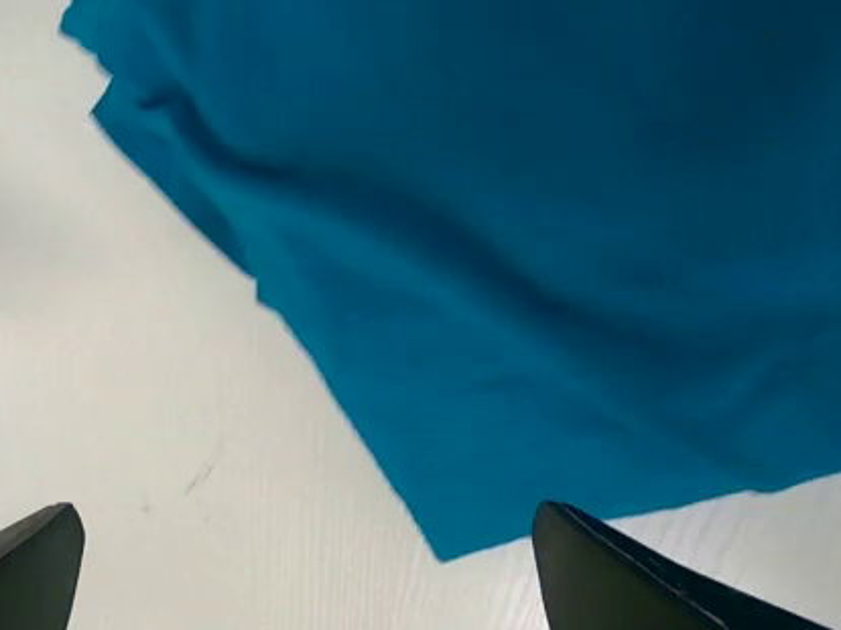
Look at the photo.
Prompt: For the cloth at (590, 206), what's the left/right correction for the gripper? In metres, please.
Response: 0.075 m right

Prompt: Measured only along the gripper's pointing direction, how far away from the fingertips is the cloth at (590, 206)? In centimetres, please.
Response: Approx. 9.7 cm

